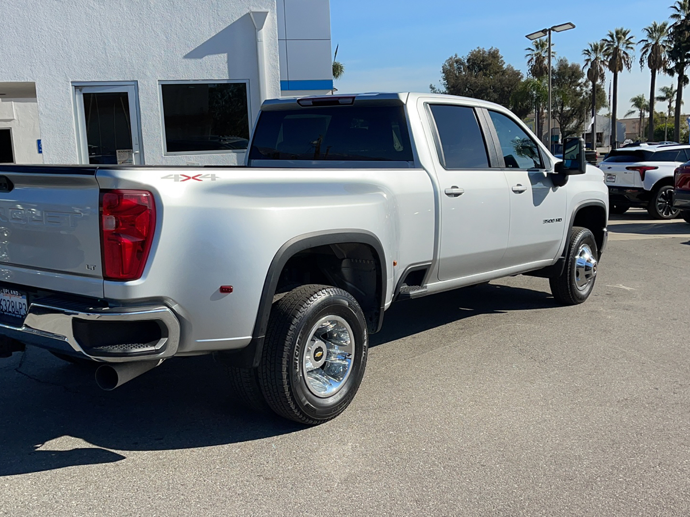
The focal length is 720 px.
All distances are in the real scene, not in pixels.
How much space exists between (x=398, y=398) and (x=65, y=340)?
7.25 feet

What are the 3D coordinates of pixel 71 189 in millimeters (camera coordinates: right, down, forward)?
(-1341, -339, 3472)

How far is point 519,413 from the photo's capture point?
176 inches

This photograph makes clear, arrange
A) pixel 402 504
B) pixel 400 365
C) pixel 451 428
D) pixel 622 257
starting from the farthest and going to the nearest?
pixel 622 257
pixel 400 365
pixel 451 428
pixel 402 504

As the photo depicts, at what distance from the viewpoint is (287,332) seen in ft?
12.9

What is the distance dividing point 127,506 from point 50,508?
13.8 inches

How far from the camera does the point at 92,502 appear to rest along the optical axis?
10.9 feet

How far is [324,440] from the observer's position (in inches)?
161

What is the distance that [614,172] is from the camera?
51.8 ft

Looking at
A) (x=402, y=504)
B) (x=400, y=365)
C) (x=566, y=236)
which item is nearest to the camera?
(x=402, y=504)

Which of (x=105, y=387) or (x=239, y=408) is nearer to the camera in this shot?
(x=105, y=387)

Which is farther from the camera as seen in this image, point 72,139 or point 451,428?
point 72,139

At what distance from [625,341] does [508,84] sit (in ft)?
205

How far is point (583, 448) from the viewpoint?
3.96 metres

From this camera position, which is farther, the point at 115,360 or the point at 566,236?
the point at 566,236

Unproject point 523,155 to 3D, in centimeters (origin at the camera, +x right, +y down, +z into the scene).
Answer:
(157, -90, 640)

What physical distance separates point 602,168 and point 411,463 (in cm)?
1384

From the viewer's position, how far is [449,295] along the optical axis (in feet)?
26.3

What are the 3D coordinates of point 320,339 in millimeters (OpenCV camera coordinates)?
(-148, 488, 4318)

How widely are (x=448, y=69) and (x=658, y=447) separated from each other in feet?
217

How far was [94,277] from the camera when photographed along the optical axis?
11.2 ft

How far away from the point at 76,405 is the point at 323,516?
2.17 meters

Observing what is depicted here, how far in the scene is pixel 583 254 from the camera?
7.30 meters
